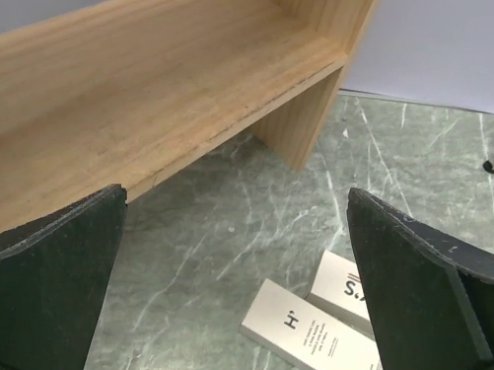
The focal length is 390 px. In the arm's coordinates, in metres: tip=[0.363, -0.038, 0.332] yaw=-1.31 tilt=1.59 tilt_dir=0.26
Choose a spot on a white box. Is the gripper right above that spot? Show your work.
White box: at (336, 292)
Going straight down, the gripper lands at: (193, 367)
Offset right in the picture ≈ 0.148 m
Offset up in the picture ≈ 0.074 m
Picture right, in the arm's axes = (cos(yaw), sin(yaw)) = (cos(-1.31), sin(-1.31)) = (0.258, -0.966)
Picture up, in the arm's axes = (-sin(yaw), cos(yaw)) = (0.966, 0.258)
Move = offset right × picture right + offset up × picture up = 0.148 × (0.258, -0.966) + 0.074 × (0.966, 0.258) = (0.110, -0.124) m
New position = tip + move = (0.363, -0.038) + (0.110, -0.124) = (0.473, -0.162) m
Length of the move = √(0.110² + (-0.124)²) = 0.166 m
Lined up (within 0.02 m)? 0.166 ≥ 0.02, so no
